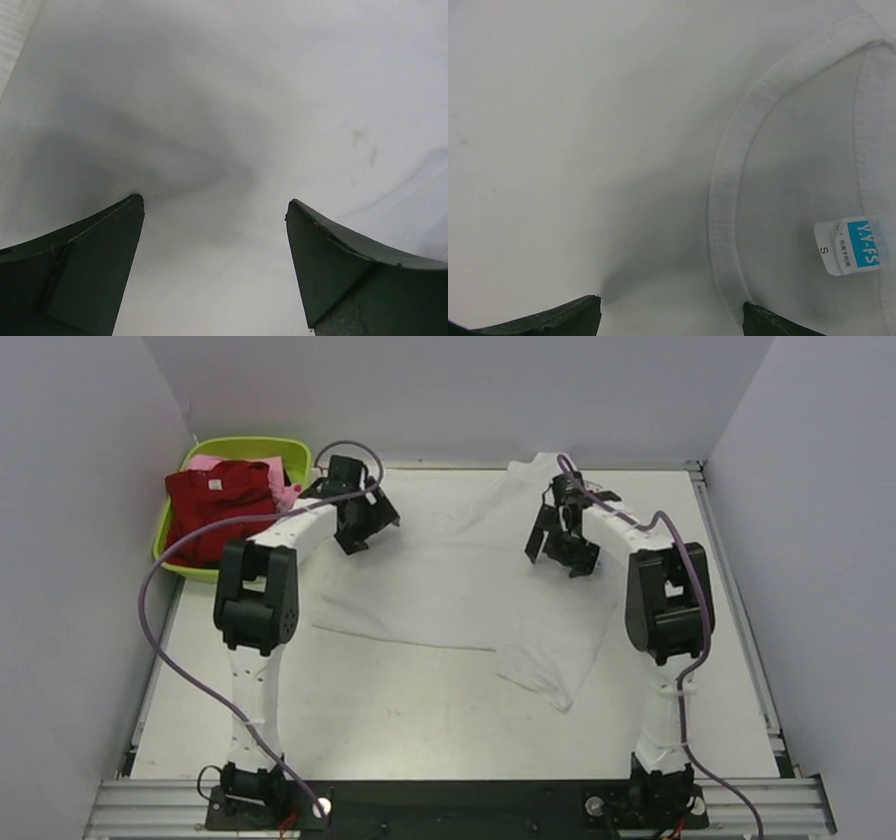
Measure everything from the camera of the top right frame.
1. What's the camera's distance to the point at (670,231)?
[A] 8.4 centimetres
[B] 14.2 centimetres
[B] 14.2 centimetres
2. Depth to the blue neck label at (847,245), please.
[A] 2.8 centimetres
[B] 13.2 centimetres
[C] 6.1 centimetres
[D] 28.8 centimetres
[B] 13.2 centimetres
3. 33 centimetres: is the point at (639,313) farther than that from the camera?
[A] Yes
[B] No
[B] No
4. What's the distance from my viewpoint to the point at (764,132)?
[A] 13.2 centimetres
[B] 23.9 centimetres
[A] 13.2 centimetres
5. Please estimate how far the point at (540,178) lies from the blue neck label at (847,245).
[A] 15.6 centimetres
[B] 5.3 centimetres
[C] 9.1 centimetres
[A] 15.6 centimetres
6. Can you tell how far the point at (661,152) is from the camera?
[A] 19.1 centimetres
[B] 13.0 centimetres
[B] 13.0 centimetres
